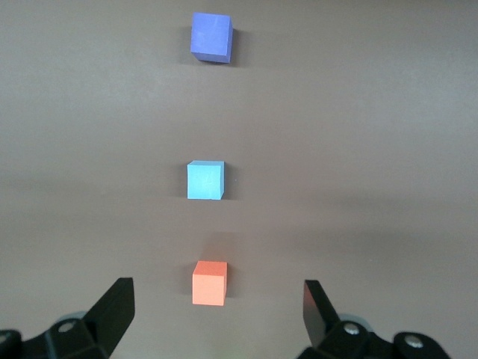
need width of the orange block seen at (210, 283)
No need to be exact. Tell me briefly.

It's about 0.07 m across.

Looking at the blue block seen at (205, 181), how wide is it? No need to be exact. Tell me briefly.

I'd say 0.06 m.

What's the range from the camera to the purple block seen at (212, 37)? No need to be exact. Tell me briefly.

The camera is 0.46 m from the purple block seen at (212, 37).

